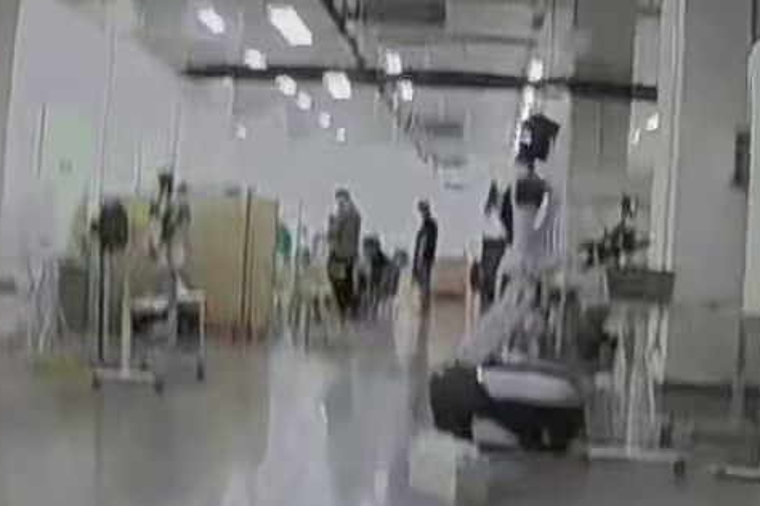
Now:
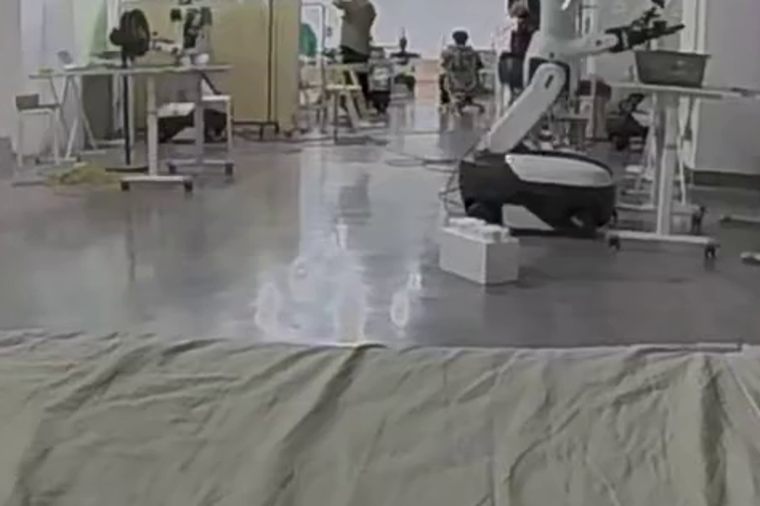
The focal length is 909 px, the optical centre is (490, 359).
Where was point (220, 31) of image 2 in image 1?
[197, 229]
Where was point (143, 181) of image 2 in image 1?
[115, 377]
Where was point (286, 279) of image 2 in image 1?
[253, 484]
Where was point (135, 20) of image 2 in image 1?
[115, 212]
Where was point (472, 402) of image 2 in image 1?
out of view
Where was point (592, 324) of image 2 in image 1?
out of view
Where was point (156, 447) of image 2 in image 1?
out of view
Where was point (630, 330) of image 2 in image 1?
out of view
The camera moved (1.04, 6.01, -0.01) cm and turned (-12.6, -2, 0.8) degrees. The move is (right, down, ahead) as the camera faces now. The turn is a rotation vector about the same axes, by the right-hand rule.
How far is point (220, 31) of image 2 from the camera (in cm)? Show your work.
In image 1: (197, 229)
Lens distortion: too large to triangulate
Estimated depth ≈ 660.1 cm
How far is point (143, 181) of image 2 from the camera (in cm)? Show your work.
In image 1: (115, 377)
Lens distortion: too large to triangulate
Estimated depth ≈ 526.6 cm
